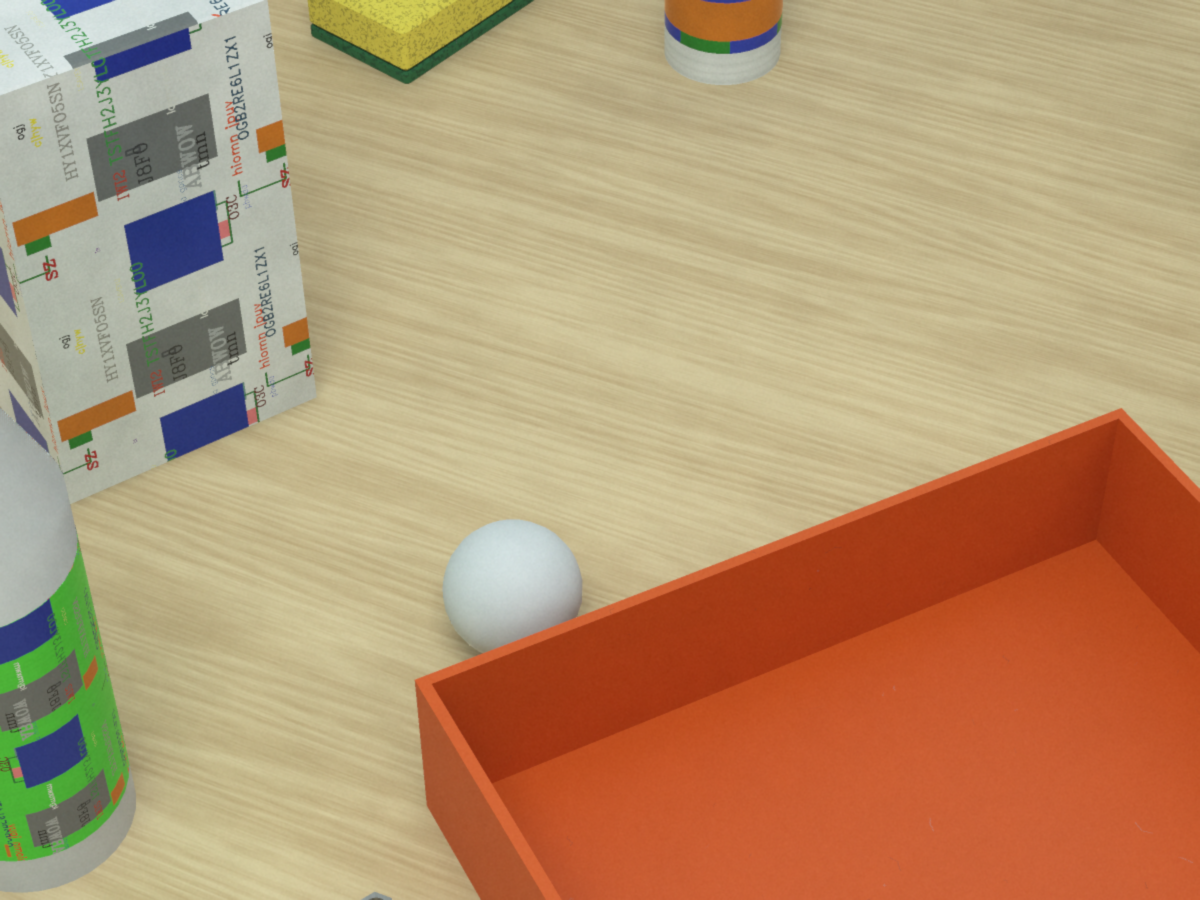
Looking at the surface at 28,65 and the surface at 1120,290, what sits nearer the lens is the surface at 28,65.
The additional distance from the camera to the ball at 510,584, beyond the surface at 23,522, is 11.6 cm.
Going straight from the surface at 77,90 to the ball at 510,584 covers 19.3 cm.
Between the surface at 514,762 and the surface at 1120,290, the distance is 30.8 cm.
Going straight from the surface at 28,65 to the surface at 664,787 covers 28.1 cm.
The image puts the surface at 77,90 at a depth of 72.4 cm.
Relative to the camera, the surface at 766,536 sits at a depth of 80.8 cm.
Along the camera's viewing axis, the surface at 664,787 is 73.1 cm out.
